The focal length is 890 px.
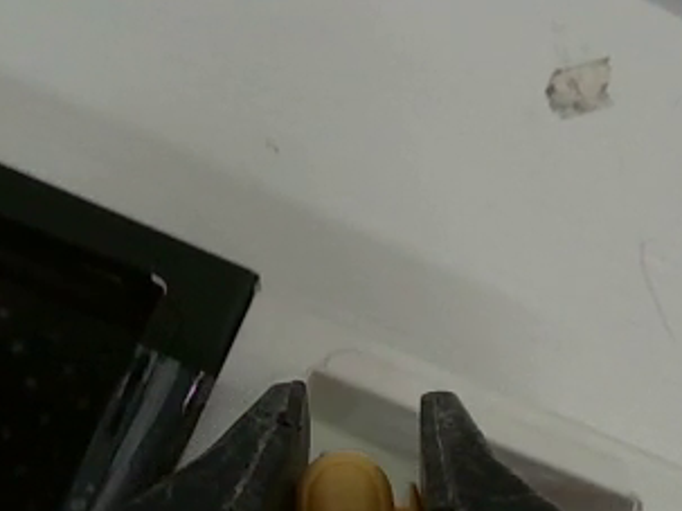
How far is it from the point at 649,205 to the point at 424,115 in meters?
0.095

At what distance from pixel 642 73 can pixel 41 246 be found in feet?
0.842

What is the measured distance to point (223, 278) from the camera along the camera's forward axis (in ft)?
0.616

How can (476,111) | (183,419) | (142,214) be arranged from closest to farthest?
1. (183,419)
2. (142,214)
3. (476,111)

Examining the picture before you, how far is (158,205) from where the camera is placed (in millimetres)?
326

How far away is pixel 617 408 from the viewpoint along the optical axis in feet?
1.043

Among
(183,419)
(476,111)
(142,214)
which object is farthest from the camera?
(476,111)

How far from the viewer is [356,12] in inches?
13.88

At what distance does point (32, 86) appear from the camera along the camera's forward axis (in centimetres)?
33.5

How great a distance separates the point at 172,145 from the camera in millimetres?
332

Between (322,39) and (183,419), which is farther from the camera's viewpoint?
(322,39)

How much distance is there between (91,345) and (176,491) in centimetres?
19.7

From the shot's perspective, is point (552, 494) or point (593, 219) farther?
point (593, 219)

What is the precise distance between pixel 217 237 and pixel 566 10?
0.554ft

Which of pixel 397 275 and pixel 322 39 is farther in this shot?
pixel 322 39

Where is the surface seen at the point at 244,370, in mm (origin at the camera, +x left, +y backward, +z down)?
(34, -313, 41)

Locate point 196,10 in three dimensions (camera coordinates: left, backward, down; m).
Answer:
(0.055, -0.348, -0.093)

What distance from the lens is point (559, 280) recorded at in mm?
330

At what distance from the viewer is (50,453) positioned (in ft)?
0.901

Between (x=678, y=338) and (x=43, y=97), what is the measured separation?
25.3cm

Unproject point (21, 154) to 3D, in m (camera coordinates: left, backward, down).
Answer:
(0.115, -0.328, -0.036)

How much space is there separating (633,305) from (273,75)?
16.2cm

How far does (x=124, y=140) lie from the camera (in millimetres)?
332
